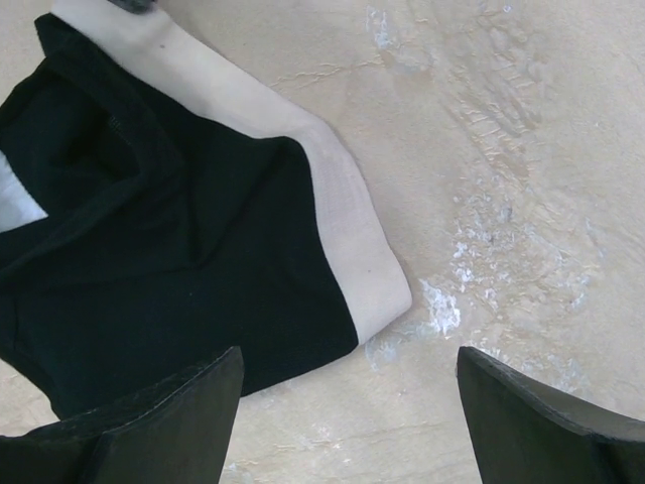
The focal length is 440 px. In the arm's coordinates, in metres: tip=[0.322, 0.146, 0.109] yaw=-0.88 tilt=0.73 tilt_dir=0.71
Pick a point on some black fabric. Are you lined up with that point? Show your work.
Black fabric: at (167, 269)
Spot straight below the gripper: (351, 313)
Gap right in the picture ≈ -0.099 m
Gap up in the picture ≈ 0.025 m
Picture right, in the arm's axes = (cos(yaw), sin(yaw)) = (cos(-0.88), sin(-0.88)) = (0.637, -0.771)
Picture up, in the arm's axes = (-sin(yaw), cos(yaw)) = (0.771, 0.637)
Move = gap right × picture right + gap up × picture up = -0.099 × (0.637, -0.771) + 0.025 × (0.771, 0.637) = (-0.044, 0.092) m
Goal = tip + move = (0.322, 0.146) + (-0.044, 0.092) = (0.278, 0.238) m
Length of the move = √((-0.044)² + 0.092²) = 0.102 m
Lined up (within 0.02 m)? 0.102 ≥ 0.02, so no
